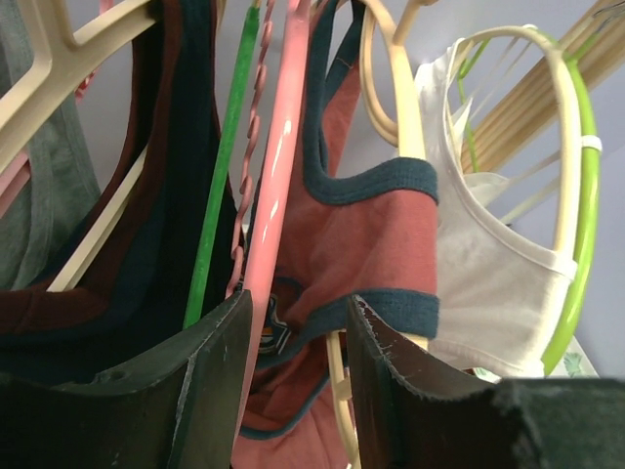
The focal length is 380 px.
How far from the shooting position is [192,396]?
75mm

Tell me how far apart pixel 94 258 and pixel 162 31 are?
0.441 ft

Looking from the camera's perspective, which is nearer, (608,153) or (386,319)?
(386,319)

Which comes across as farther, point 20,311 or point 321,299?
point 321,299

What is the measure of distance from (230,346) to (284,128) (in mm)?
84

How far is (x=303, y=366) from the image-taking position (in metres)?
0.29

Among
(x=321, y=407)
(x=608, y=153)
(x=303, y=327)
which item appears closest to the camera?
(x=303, y=327)

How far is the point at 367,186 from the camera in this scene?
6.57 inches

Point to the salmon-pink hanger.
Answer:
(279,195)

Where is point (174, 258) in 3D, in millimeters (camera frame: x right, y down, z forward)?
(-101, 15, 266)

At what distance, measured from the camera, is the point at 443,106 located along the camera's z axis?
41.0 centimetres

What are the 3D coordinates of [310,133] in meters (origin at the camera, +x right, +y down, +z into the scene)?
(-0.006, -0.071, 0.259)

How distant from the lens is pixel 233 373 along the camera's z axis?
0.11 metres

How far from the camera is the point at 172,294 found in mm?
264

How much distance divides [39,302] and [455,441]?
174 millimetres

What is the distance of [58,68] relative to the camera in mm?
142

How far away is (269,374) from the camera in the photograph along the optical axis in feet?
1.04

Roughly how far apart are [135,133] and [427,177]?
181 millimetres
